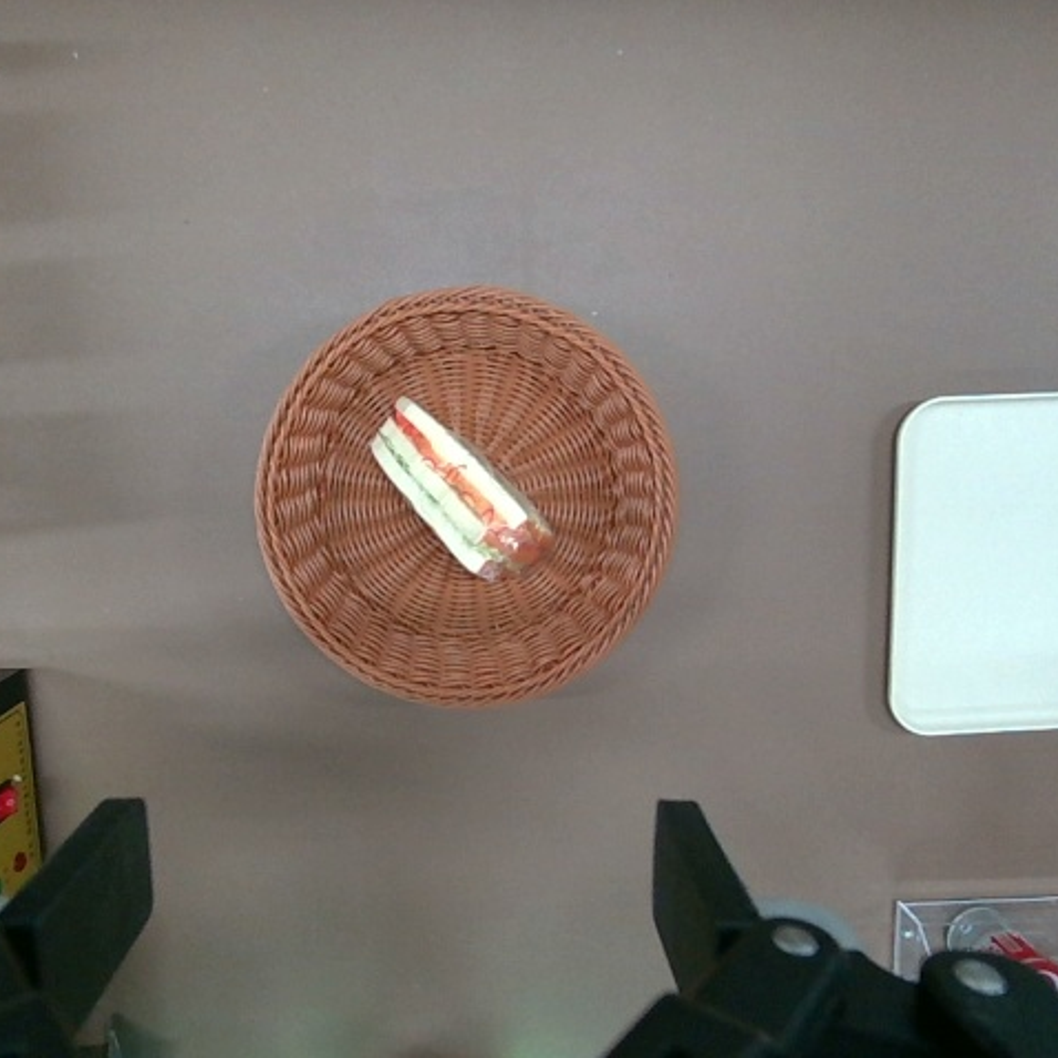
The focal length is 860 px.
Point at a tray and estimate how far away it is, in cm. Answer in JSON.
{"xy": [1036, 561], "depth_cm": 63.4}
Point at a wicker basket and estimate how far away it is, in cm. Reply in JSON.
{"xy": [357, 561], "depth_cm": 61.3}
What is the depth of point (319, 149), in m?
0.584
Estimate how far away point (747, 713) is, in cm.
65.3
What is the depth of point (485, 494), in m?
0.549
